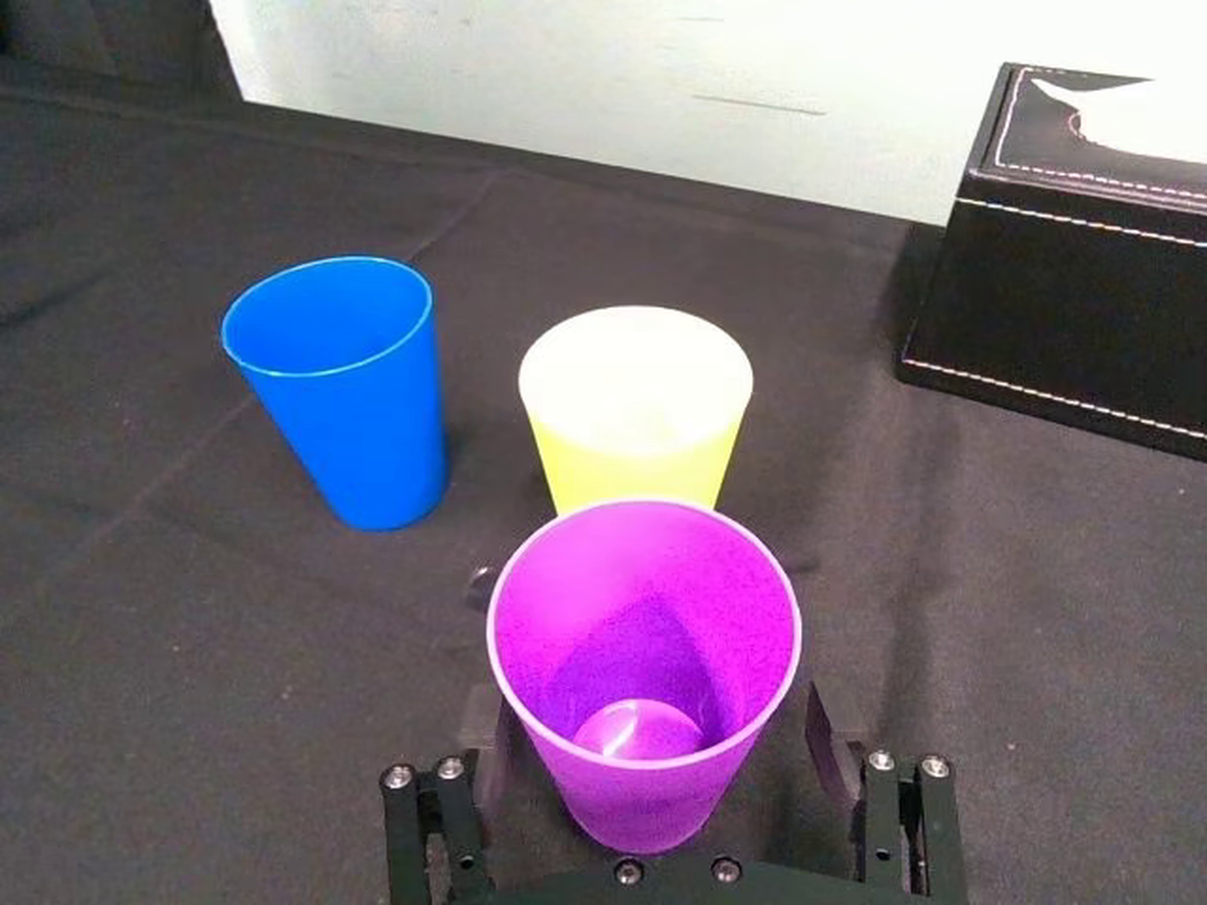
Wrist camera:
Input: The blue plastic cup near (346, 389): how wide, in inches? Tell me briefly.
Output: Width-wise, the blue plastic cup near (346, 389) comes in at 2in.
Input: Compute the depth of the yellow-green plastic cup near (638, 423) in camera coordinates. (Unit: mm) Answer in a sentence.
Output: The range from the camera to the yellow-green plastic cup near (638, 423) is 246mm.
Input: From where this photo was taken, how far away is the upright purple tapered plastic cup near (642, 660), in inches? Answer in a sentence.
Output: In this image, the depth of the upright purple tapered plastic cup near (642, 660) is roughly 8in.
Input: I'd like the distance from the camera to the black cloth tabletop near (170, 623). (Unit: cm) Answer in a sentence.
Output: In this image, the depth of the black cloth tabletop near (170, 623) is roughly 25cm.
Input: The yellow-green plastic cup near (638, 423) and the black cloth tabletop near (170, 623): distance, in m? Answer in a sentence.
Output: The distance separating the yellow-green plastic cup near (638, 423) and the black cloth tabletop near (170, 623) is roughly 0.17m.
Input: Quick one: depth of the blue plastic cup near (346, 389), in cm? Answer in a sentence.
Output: From where the picture was taken, the blue plastic cup near (346, 389) is about 22cm away.
